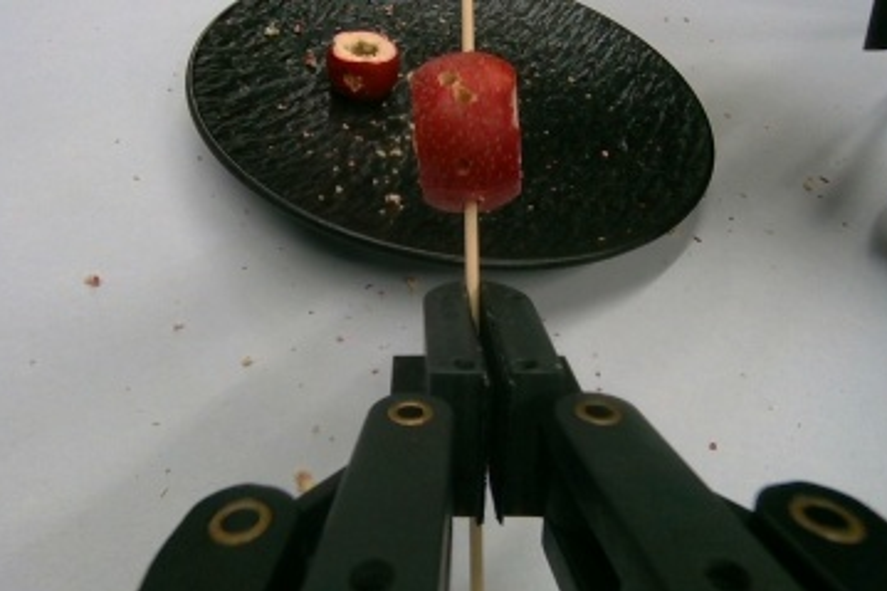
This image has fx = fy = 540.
For the plate at <618, 152> to end up at the red fruit chunk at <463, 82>, does it shift right or left?

left

Toward the red fruit chunk: does the plate at <618, 152> go closer to the camera or farther from the camera?

closer

I'm curious, is the red fruit chunk narrower than 4.2 cm?

yep

